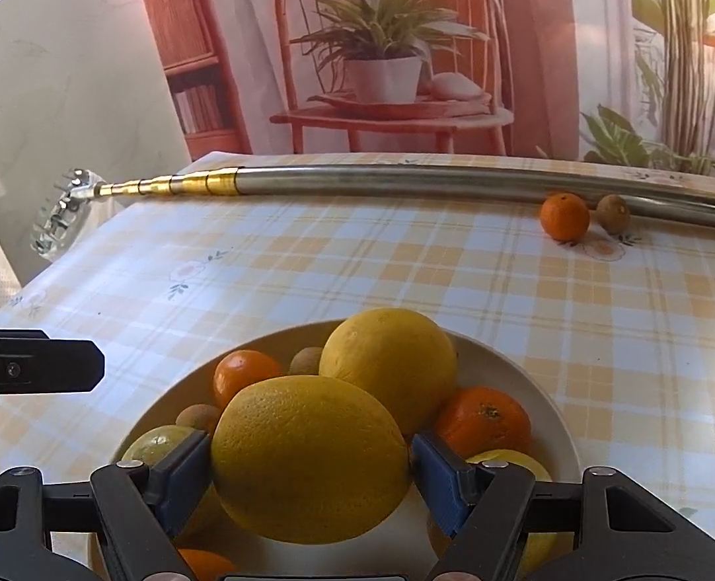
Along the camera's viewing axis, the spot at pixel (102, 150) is 48.1 inches out.
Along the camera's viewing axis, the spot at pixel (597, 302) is 11.0 inches out.
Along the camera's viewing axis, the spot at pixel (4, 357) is 4.9 inches out.
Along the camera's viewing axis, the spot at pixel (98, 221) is 24.7 inches out.
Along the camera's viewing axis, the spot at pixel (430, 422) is 7.8 inches out.
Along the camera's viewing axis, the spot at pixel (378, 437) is 4.7 inches out.
